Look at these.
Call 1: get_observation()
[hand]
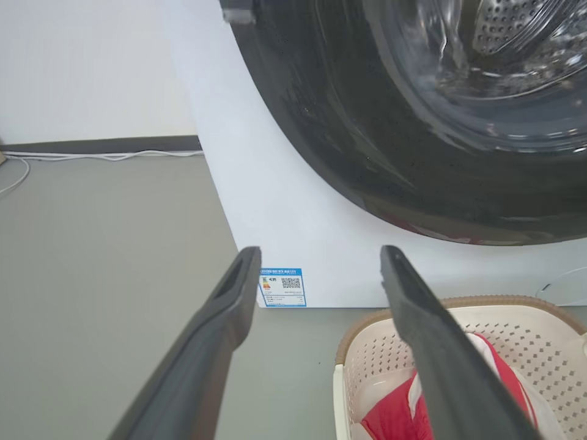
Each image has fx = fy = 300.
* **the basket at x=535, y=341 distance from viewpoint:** 0.341 metres
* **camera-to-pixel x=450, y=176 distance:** 0.248 metres
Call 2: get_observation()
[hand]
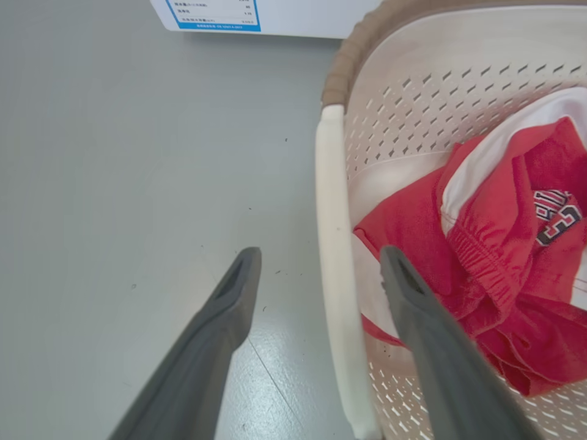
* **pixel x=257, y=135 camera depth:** 0.276 metres
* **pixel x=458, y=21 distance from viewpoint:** 0.136 metres
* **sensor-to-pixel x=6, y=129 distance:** 0.304 metres
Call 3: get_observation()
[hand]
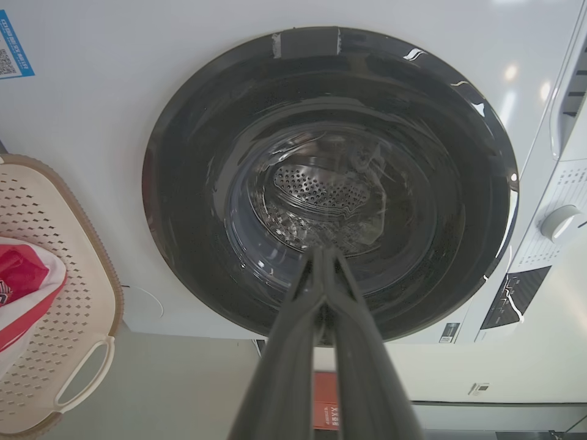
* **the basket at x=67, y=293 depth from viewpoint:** 0.481 metres
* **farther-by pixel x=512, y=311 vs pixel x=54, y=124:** 0.100 metres
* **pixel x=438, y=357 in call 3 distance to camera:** 1.086 metres
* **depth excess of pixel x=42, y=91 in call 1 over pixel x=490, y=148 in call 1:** 0.579 metres
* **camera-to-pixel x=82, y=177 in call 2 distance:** 0.285 metres
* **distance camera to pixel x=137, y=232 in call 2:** 0.272 metres
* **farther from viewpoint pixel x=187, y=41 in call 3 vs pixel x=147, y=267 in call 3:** pixel x=147, y=267 in call 3
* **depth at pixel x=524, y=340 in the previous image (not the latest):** 0.183 metres
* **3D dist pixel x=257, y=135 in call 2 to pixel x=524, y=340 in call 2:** 0.261 metres
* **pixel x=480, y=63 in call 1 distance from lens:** 0.229 metres
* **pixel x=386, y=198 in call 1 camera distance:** 0.265 metres
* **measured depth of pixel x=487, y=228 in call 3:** 0.348 metres
